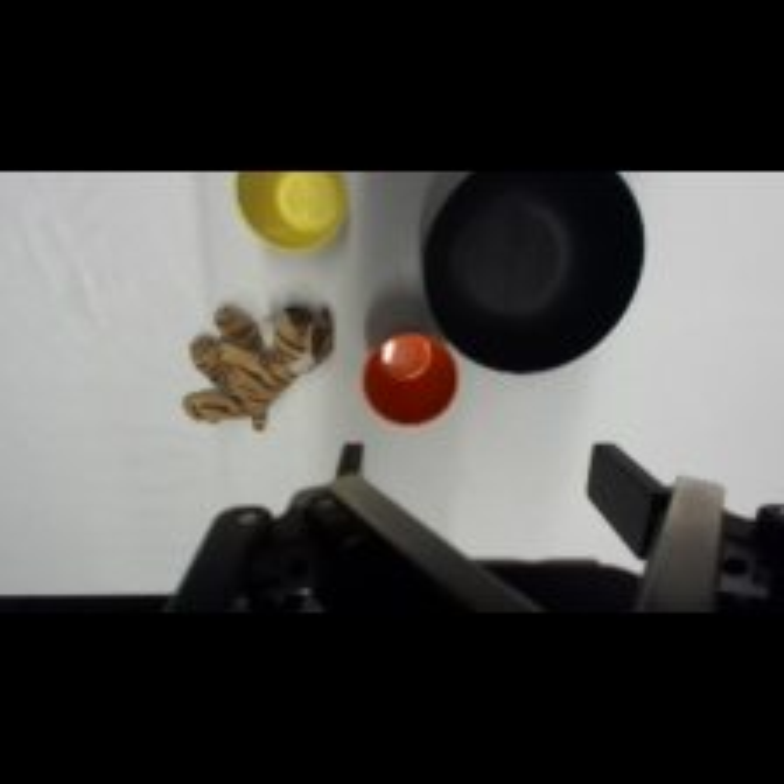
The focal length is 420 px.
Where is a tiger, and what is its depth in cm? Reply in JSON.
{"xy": [257, 362], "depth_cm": 35.5}
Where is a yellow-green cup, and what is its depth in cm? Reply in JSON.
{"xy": [292, 204], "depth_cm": 36.9}
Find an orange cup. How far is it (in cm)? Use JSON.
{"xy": [411, 379], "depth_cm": 42.4}
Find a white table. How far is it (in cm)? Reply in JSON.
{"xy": [106, 299], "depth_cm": 39.3}
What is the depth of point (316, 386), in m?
0.430
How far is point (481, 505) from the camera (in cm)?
48.6
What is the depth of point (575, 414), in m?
0.450
